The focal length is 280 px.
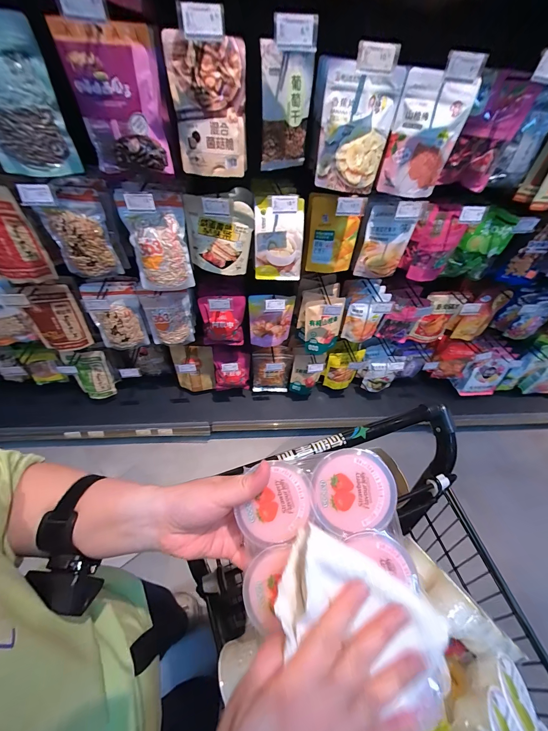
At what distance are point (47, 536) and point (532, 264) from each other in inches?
65.23

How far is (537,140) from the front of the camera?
83.2 cm

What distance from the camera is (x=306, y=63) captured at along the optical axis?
650 millimetres

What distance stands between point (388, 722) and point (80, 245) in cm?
116.8

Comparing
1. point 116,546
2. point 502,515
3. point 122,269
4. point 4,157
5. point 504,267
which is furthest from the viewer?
point 502,515

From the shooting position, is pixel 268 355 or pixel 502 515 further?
pixel 502 515

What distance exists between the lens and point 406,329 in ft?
4.311

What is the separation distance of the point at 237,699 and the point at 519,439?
86.24 inches

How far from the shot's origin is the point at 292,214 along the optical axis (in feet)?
2.679

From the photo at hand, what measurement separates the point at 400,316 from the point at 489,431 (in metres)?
1.143

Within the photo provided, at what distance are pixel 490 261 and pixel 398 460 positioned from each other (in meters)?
1.204

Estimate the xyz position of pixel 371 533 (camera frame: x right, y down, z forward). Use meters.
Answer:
(0.081, 0.139, 0.227)

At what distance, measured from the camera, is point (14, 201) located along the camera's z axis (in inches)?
31.88

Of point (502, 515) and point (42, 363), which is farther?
point (502, 515)

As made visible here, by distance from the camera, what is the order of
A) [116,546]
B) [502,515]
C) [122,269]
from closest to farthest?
[116,546] < [122,269] < [502,515]

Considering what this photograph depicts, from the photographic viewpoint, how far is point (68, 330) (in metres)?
1.167

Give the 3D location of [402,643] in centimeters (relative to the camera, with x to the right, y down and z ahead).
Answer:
(9.4, 20.5, 19.9)

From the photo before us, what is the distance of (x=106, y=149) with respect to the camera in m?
0.706

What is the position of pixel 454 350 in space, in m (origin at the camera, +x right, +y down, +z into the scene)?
(1.005, -0.081, 1.543)

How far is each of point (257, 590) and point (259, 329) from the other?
101.2cm

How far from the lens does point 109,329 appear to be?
1151 mm

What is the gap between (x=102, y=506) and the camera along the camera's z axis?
10.69 inches

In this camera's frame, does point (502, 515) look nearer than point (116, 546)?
No
